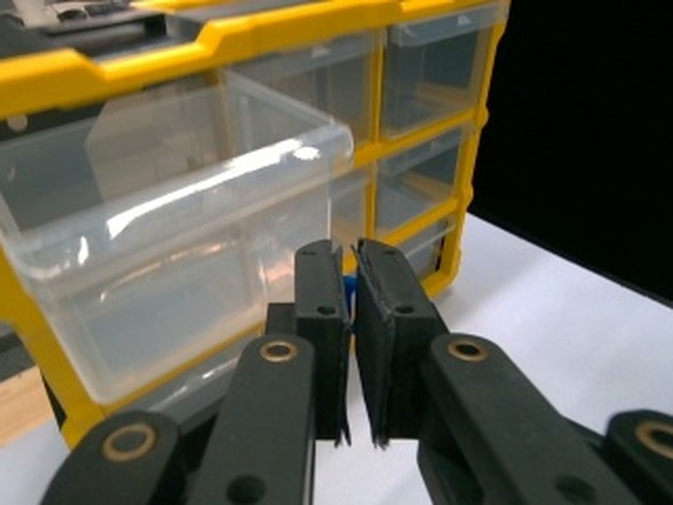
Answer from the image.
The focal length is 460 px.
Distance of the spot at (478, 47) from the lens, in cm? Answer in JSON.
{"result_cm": 36.8}
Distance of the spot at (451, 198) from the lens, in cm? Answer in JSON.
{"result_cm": 45.8}
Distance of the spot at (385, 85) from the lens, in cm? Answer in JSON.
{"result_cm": 31.9}
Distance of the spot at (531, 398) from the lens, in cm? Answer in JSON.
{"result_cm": 6.3}
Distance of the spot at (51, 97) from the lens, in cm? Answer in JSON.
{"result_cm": 17.5}
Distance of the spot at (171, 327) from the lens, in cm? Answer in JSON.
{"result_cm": 16.8}
